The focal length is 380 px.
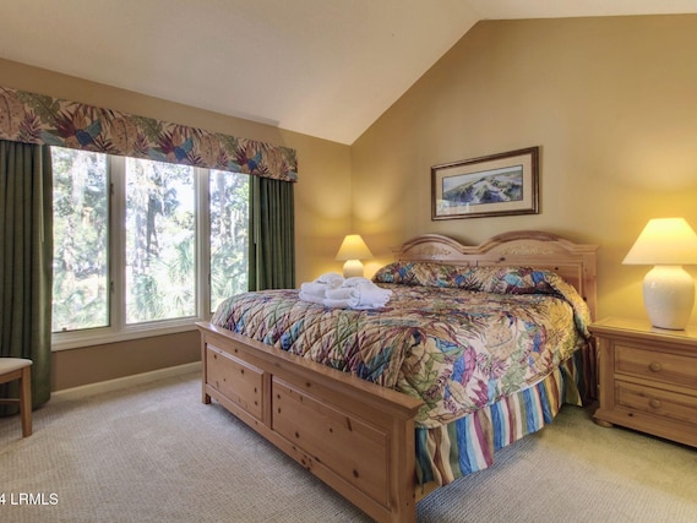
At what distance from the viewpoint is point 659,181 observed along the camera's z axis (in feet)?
8.34

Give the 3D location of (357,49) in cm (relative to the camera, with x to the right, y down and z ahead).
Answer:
(8, -194, 343)

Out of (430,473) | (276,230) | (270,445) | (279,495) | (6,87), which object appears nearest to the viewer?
(430,473)

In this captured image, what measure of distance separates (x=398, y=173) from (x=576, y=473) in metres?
3.25

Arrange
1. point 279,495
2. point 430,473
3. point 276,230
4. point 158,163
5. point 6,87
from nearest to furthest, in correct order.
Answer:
point 430,473
point 279,495
point 6,87
point 158,163
point 276,230

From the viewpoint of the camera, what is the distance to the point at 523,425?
198 cm

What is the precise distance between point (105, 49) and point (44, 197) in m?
1.18

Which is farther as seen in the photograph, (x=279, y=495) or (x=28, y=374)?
(x=28, y=374)

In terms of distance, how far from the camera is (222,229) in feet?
12.5

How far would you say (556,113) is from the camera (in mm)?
3027

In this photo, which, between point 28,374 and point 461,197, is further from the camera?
point 461,197

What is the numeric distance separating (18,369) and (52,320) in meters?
0.70

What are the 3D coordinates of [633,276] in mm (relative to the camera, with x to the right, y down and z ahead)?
(2038, 105, 2656)

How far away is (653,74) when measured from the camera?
8.38 feet

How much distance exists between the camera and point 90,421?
8.28 feet

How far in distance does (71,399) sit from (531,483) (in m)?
3.20

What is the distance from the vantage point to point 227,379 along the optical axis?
2523 mm

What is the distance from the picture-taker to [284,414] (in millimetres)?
1990

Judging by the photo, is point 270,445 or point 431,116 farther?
point 431,116

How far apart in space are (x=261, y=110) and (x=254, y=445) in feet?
10.1

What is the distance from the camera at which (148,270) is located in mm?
3388

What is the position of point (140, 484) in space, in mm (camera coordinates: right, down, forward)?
(-1015, 1086, 1842)

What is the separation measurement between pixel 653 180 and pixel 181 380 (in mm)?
4004
